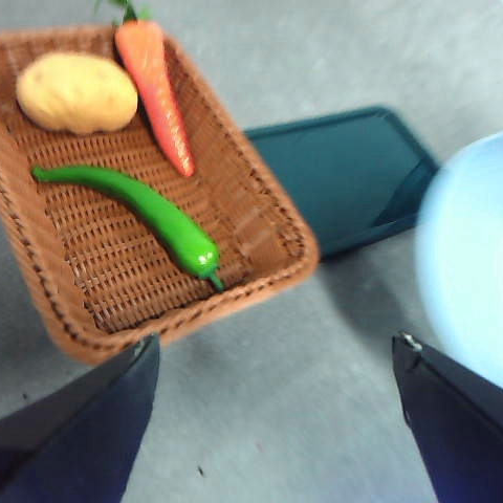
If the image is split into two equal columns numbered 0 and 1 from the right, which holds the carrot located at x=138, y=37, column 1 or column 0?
Column 1
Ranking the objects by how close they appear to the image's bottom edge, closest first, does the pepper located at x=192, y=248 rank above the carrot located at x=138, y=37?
Yes
